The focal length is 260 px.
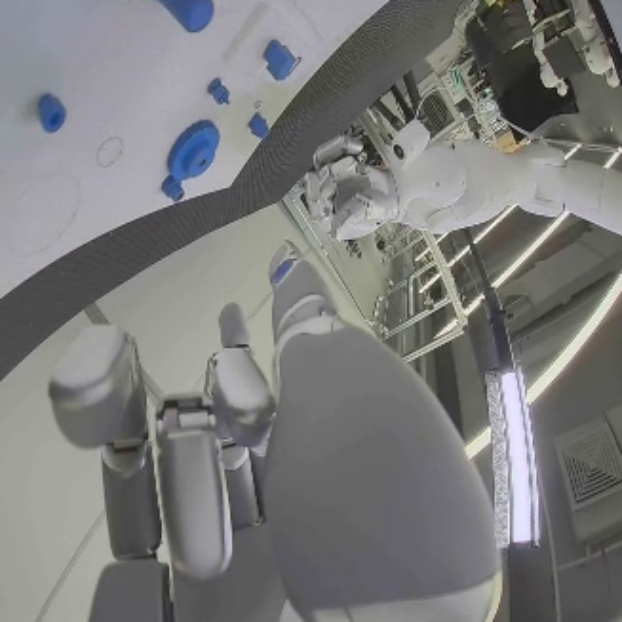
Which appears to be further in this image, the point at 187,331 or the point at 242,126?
the point at 187,331

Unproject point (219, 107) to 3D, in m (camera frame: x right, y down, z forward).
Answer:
(-0.092, -0.174, 0.235)

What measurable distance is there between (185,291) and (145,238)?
848 mm

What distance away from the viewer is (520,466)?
0.46m

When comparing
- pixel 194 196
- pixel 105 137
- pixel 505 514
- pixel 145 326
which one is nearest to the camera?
pixel 105 137

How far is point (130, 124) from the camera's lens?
0.516 feet

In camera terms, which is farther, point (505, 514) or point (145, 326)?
point (145, 326)

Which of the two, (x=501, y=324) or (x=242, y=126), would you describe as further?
(x=501, y=324)

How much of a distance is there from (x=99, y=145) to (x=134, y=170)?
5.6 centimetres

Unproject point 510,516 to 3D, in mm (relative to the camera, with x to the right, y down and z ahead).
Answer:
(498, 374, 428)

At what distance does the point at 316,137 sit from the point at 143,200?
0.44m

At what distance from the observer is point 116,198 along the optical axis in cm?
20.5

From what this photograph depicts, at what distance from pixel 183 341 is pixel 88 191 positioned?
3.254 feet

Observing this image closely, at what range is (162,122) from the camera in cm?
18.7

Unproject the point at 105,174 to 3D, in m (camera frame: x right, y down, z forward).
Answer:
(-0.170, -0.101, 0.169)

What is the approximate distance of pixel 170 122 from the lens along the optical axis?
0.20 m

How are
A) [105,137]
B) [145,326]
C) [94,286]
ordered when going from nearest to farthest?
1. [105,137]
2. [94,286]
3. [145,326]

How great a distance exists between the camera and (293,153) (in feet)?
1.83

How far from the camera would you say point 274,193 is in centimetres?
72.2

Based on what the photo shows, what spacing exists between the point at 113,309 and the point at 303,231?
1088 millimetres

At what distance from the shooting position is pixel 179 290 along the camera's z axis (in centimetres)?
108.9

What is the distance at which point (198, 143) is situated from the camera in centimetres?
23.8

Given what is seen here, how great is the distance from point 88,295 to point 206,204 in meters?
0.23
